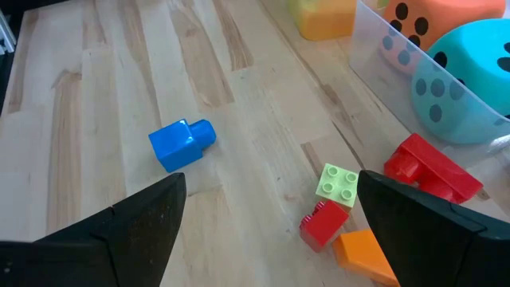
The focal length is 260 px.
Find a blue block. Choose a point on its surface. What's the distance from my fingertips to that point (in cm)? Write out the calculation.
Where the fingertips would meet: pixel (279, 185), depth: about 10.9 cm
Blue block: pixel (179, 140), depth: about 24.0 cm
Forward = object depth - fingertip depth = 24.0 - 10.9 = 13.1 cm
Right of the fingertips: about -8.0 cm
Down from the fingertips: about -1.9 cm
Straight-line distance = sqrt(forward^2 + right^2 + down^2) = sqrt(13.1^2 + (-8.0)^2 + (-1.9)^2) = 15.5 cm
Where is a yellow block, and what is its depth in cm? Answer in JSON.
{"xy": [323, 16], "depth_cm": 32.2}
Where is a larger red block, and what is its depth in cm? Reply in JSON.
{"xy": [418, 166], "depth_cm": 21.7}
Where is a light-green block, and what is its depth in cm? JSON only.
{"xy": [337, 188], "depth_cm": 21.8}
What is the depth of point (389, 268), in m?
0.17
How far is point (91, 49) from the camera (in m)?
0.37
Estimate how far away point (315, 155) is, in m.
0.26
